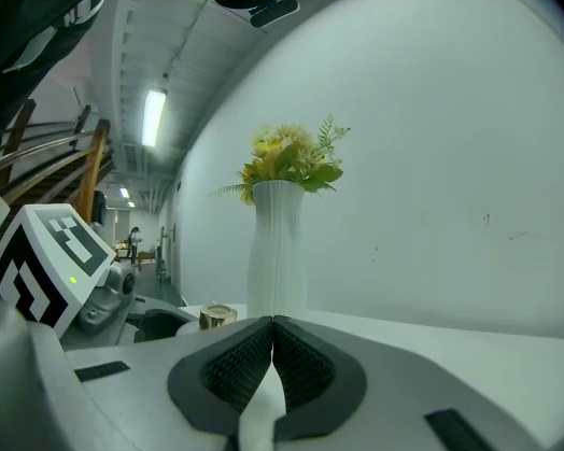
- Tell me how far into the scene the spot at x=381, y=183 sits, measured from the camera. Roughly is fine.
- 36 centimetres from the camera.
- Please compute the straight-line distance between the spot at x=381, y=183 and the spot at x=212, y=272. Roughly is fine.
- About 115 centimetres apart.
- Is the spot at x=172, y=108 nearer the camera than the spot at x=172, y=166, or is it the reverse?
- That's the spot at x=172, y=108.
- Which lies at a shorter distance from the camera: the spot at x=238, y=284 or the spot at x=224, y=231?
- I'd say the spot at x=238, y=284.
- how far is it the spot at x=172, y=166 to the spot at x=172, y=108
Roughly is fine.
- They're about 154 centimetres apart.
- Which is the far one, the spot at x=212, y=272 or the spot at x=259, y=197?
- The spot at x=212, y=272 is more distant.
